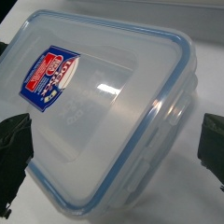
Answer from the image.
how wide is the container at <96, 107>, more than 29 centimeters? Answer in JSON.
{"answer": false}

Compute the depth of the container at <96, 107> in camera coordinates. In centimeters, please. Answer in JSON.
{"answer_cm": 12.5}

